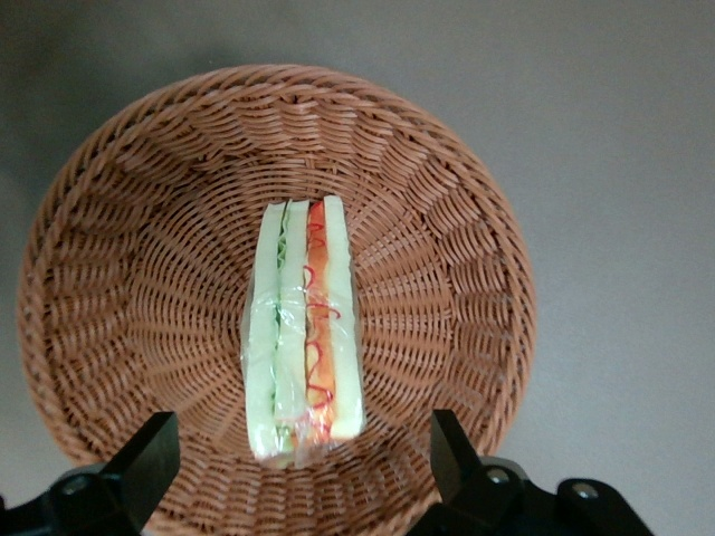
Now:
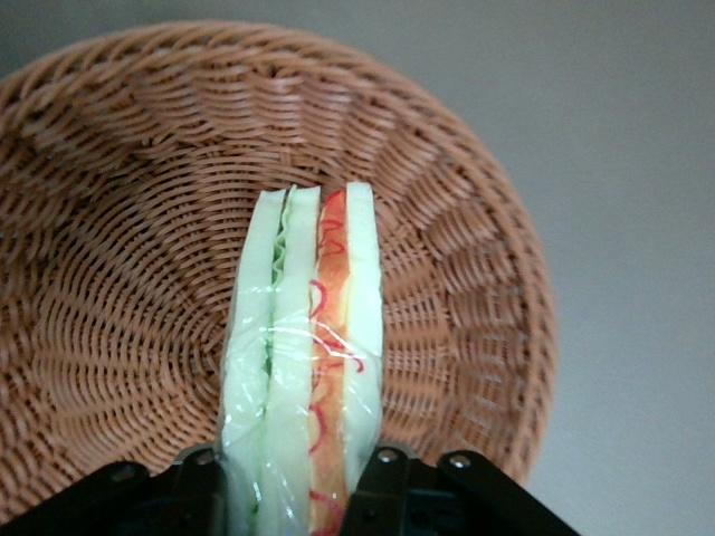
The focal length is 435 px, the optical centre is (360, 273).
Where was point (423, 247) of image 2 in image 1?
[426, 228]
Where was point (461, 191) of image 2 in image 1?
[450, 182]
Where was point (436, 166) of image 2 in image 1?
[428, 163]
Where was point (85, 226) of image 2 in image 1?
[160, 226]
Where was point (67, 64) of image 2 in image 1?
[147, 108]
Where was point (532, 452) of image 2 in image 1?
[519, 392]
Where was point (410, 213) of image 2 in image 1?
[413, 201]
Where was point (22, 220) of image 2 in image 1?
[116, 224]
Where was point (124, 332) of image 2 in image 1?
[193, 306]
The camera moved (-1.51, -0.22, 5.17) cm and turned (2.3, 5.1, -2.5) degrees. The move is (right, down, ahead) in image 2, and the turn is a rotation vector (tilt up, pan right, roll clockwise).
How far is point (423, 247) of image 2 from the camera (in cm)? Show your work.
Match in image 1: (426, 228)
Lens distortion: small
With the camera's turn undone = (426, 228) rotated by (-2.3, -5.1, 2.5) degrees = (388, 248)
Disparity in x = 388 - 423 = -35 px
Pixels from centre = 388 - 360 = 28 px
Depth = (focal length · move right - pixels from centre · move ahead) / disparity = (435 · (-1.51) - 28 · 5.17) / (-35) = (-656.85 - 144.76) / (-35) = -801.61 / (-35) = 22.9 cm
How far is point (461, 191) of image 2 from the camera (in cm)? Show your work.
Match in image 1: (450, 182)
Lens distortion: small
With the camera's turn undone = (450, 182) rotated by (-2.3, -5.1, 2.5) degrees = (413, 204)
Disparity in x = 413 - 461 = -48 px
Pixels from centre = 413 - 360 = 53 px
Depth = (focal length · move right - pixels from centre · move ahead) / disparity = (435 · (-1.51) - 53 · 5.17) / (-48) = (-656.85 - 274.01) / (-48) = -930.86 / (-48) = 19.4 cm
